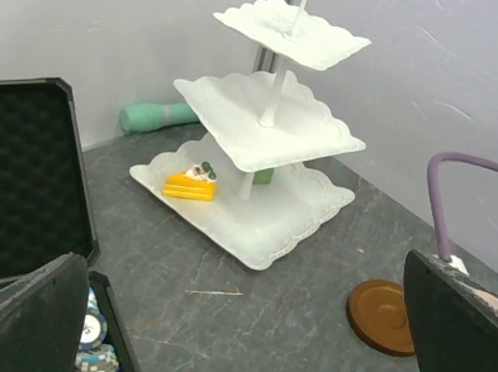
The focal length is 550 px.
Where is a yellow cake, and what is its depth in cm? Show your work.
Position in the image: (191, 184)
Endpoints: (166, 181), (216, 181)
Size in the image = 216 − 166 = 50 px
True size ≈ 6.8 cm
Depth = focal length × true size / size in the image = 550 × 6.8 / 50 = 74.8 cm
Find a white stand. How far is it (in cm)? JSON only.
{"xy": [274, 127], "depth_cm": 72.4}
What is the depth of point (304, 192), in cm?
82.7
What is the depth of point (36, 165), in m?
0.585
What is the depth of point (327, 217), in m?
0.789
